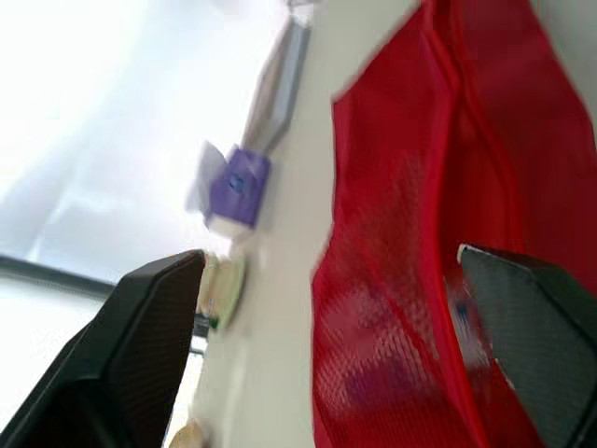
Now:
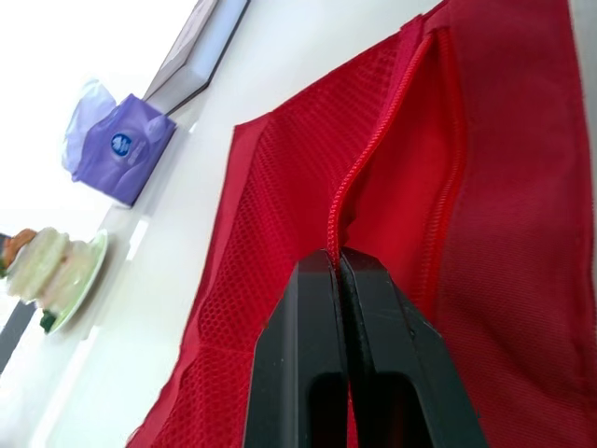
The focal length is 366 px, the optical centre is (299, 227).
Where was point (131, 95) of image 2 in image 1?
[234, 145]
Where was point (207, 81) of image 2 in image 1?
[285, 120]
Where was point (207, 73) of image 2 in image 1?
[283, 113]
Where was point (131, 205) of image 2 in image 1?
[252, 227]
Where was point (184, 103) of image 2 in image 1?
[273, 146]
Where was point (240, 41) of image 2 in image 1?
[302, 86]
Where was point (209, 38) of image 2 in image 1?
[279, 93]
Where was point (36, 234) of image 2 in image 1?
hidden
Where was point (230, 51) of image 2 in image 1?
[297, 96]
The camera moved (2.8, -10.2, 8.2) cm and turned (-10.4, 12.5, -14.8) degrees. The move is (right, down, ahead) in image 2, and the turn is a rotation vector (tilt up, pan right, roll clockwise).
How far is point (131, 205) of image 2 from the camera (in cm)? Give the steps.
Same point in image 1: (252, 227)
Lens distortion: small
With the camera's turn undone = (252, 227) rotated by (10.4, -12.5, 14.8) degrees = (177, 135)
Disparity in y = 135 − 205 = -70 px
Pixels from centre = 135 − 227 = -92 px
Depth = (focal length × move down − pixels from centre × move ahead) / disparity = (366 × (-10.2) − (-92) × 8.2) / (-70) = (-3733.2 − (-754.4)) / (-70) = -2978.8 / (-70) = 42.6 cm
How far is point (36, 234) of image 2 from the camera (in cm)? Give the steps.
Same point in image 1: hidden, so can't triangulate
Estimated depth ≈ 36.7 cm
